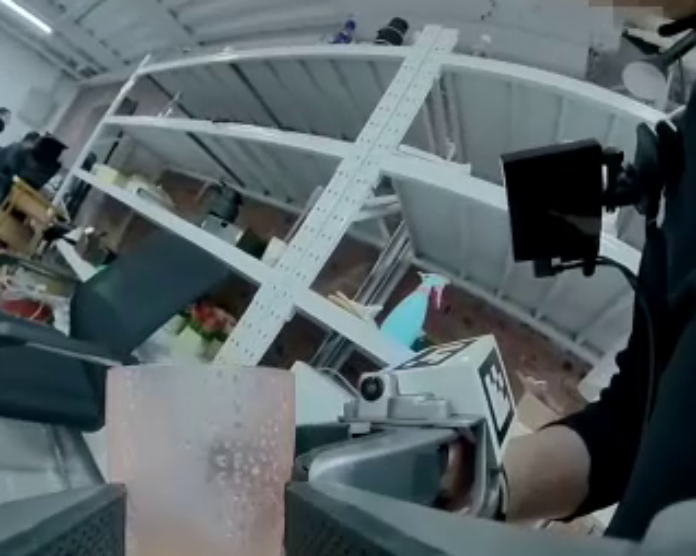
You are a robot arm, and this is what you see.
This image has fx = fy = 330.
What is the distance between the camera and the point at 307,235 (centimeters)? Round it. 96 centimetres
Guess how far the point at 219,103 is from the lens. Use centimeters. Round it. 215 centimetres
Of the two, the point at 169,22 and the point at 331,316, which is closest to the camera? the point at 331,316
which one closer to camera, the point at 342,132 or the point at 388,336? the point at 388,336
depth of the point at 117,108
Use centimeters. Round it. 201 centimetres
